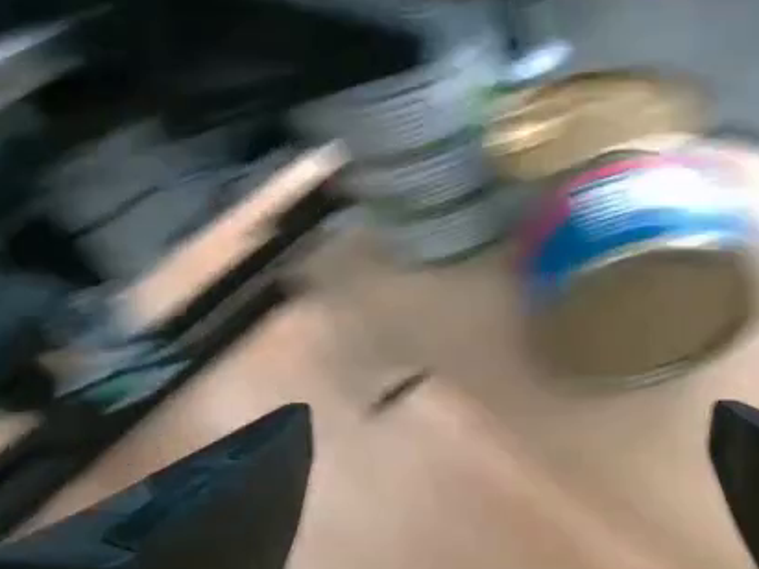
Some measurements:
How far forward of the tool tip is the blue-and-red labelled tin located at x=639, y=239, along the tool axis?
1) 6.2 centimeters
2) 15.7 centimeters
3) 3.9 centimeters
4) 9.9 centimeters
4
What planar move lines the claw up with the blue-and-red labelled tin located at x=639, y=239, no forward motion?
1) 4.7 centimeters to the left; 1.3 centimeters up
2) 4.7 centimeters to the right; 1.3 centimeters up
2
